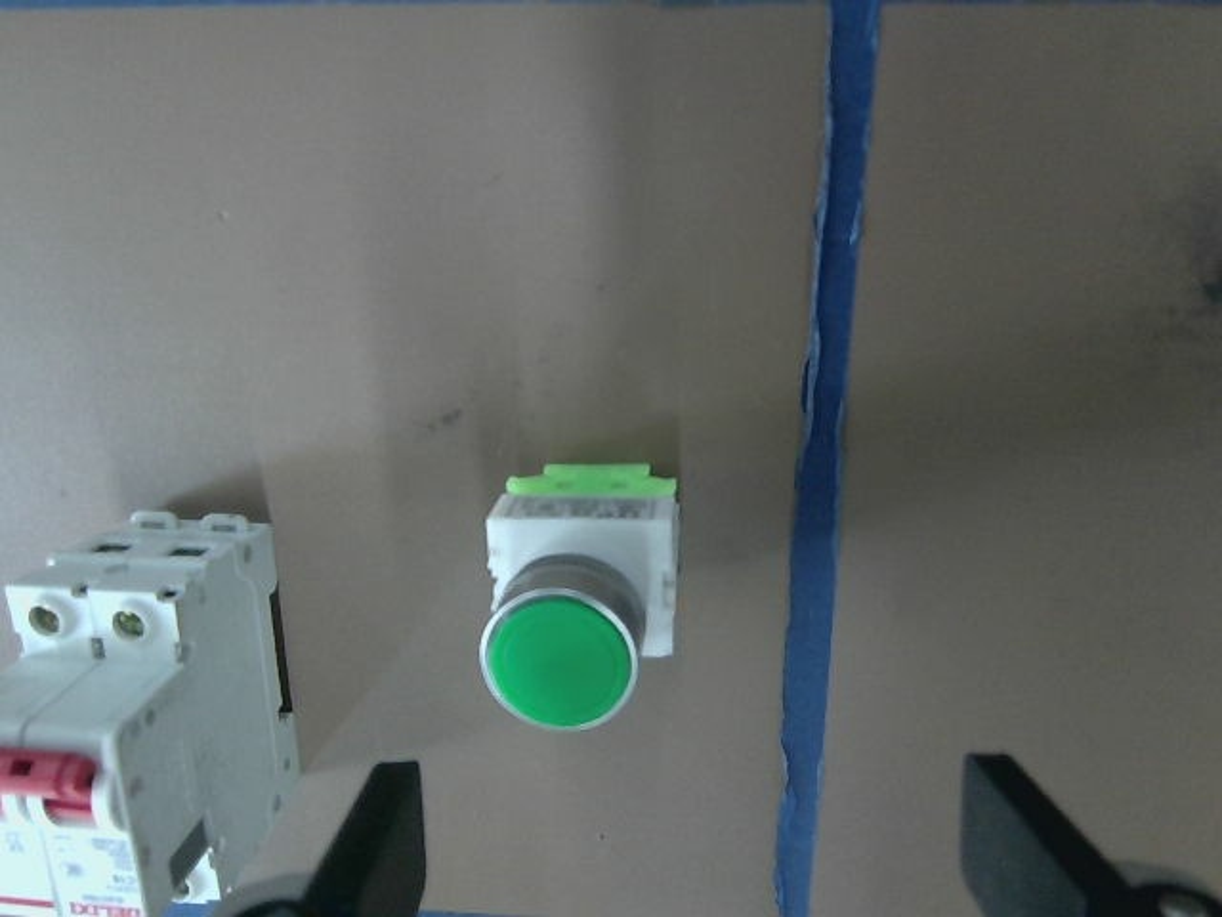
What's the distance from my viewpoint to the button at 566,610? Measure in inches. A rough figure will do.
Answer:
Around 6 in
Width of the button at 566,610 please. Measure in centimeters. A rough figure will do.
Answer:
Around 3 cm
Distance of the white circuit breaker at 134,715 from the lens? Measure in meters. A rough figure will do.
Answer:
Around 0.16 m
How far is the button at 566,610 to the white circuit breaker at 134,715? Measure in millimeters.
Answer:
Around 86 mm
